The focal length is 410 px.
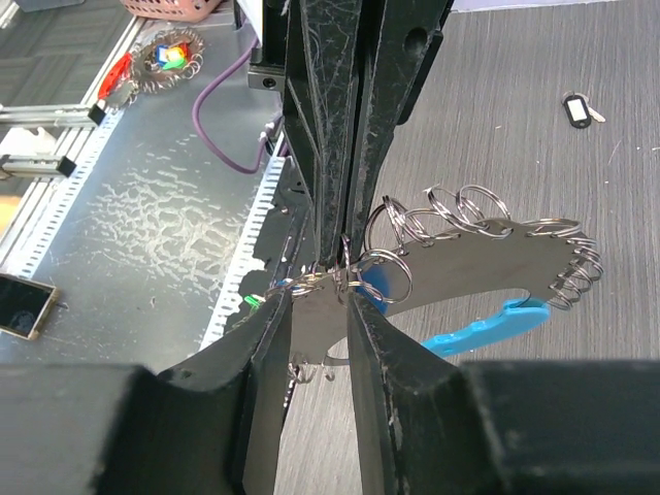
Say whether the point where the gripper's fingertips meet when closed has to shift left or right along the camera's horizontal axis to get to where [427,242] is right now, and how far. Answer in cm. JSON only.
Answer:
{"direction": "right", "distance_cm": 4.2}

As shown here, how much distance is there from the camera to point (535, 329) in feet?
1.31

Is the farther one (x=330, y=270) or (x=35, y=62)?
(x=35, y=62)

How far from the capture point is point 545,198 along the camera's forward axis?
0.45 m

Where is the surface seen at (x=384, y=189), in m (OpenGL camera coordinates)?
(0.076, 0.080, -0.515)

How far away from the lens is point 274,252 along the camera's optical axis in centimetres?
51.7

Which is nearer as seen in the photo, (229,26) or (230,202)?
(230,202)

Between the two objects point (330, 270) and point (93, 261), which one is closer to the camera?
point (330, 270)

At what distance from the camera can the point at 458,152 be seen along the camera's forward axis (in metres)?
0.51

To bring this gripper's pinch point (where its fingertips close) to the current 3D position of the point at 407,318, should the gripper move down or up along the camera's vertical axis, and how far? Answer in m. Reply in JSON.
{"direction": "down", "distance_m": 0.054}

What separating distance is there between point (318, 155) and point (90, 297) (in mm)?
533

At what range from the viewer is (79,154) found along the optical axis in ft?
2.36

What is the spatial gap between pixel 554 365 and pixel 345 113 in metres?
0.12

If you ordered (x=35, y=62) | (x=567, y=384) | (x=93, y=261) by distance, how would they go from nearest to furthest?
(x=567, y=384) → (x=93, y=261) → (x=35, y=62)

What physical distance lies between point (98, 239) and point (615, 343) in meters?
0.67

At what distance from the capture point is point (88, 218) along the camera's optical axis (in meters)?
0.64

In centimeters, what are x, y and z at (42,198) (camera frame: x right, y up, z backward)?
(-48.8, 9.3, -69.4)

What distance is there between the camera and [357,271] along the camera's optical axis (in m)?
0.16

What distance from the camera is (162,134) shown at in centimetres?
67.6

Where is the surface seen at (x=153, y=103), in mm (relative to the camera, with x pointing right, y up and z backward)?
(-306, 265, -719)

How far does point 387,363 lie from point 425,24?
10.8 centimetres

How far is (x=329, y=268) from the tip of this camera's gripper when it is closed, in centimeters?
1.4

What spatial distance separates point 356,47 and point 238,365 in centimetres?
10.8

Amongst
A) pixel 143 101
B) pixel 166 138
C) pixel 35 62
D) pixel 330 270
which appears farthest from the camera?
pixel 35 62

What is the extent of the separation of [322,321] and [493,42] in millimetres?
563

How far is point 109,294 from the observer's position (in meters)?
0.56

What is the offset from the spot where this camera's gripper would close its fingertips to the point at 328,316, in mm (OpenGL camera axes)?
(4, -10, -26)
